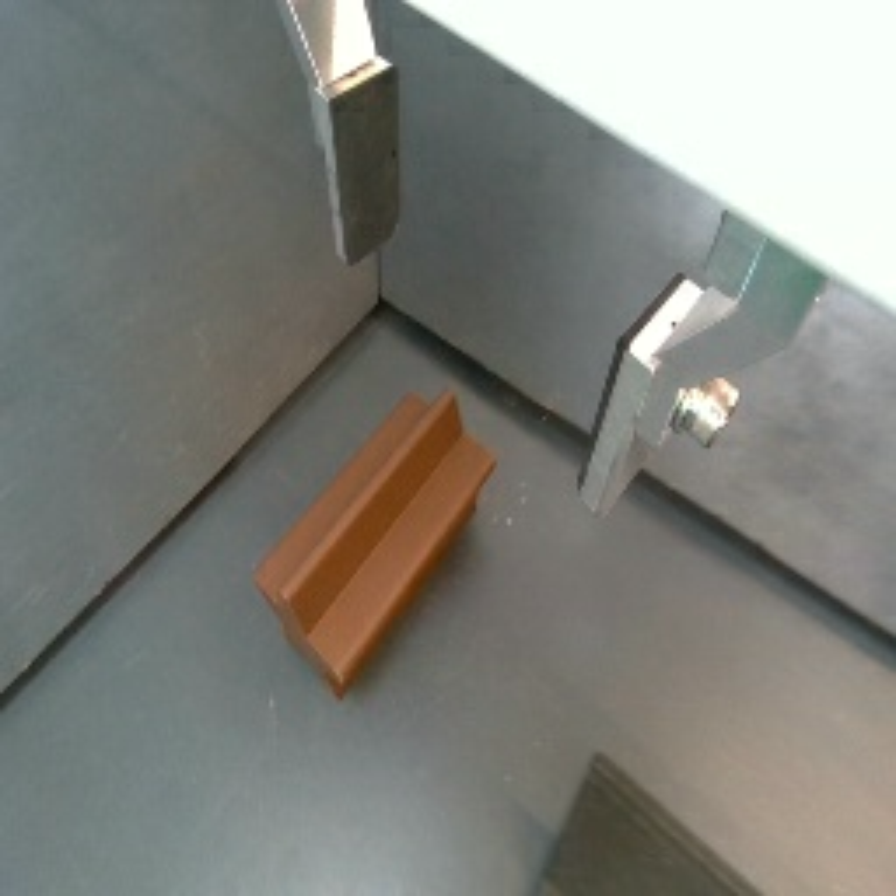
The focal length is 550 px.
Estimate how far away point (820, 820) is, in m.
0.208
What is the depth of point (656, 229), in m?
0.274
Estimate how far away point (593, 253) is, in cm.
28.8
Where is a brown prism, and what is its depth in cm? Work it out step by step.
Position in the image: (362, 551)
Edge pixels: (327, 494), (427, 569)
Size in the image = sqrt((427 - 327)**2 + (569 - 494)**2) = 125 px
Actual size ~ 5.1 cm
Depth = focal length * actual size / size in the image = 550 * 5.1 / 125 = 22.4 cm
